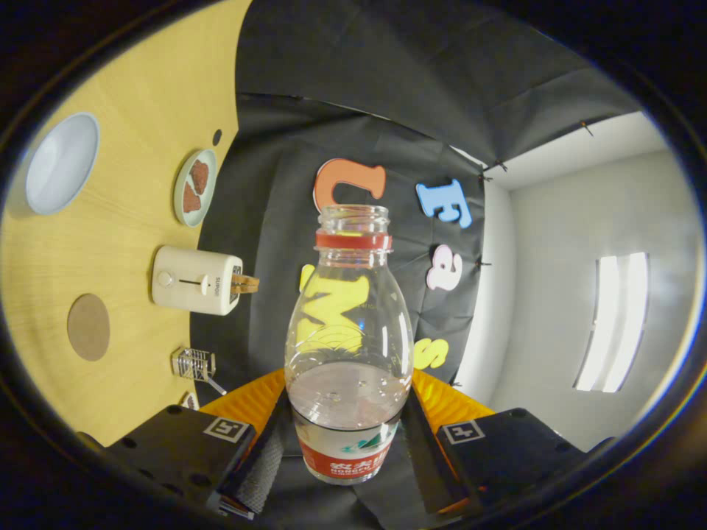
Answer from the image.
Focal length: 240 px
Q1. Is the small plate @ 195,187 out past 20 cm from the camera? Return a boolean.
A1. true

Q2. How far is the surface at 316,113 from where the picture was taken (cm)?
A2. 81.4 cm, roughly.

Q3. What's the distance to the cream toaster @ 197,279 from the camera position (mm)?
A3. Depth: 364 mm.

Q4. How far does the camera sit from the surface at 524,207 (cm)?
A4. 183.7 cm.

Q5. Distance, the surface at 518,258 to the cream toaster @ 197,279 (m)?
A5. About 2.419 m apart.

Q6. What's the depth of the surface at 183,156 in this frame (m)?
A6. That's 0.363 m.

